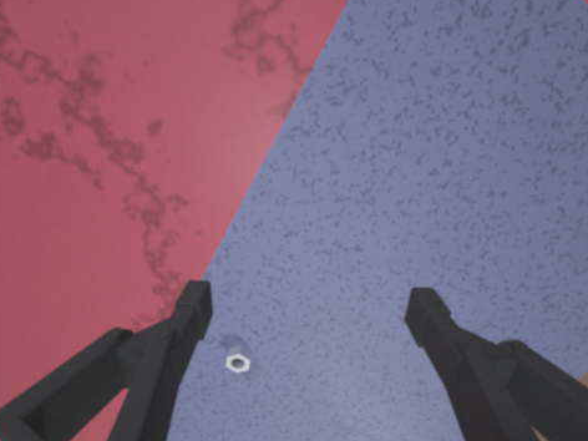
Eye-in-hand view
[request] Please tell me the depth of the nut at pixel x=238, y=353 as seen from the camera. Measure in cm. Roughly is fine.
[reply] Approx. 23 cm
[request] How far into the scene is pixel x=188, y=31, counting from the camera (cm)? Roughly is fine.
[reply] Approx. 15 cm
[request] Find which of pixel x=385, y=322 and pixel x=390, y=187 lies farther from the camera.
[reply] Pixel x=385, y=322
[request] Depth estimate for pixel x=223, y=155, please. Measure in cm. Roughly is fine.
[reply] Approx. 18 cm
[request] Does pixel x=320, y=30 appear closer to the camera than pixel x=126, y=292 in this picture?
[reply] Yes
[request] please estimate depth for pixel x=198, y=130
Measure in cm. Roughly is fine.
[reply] Approx. 17 cm
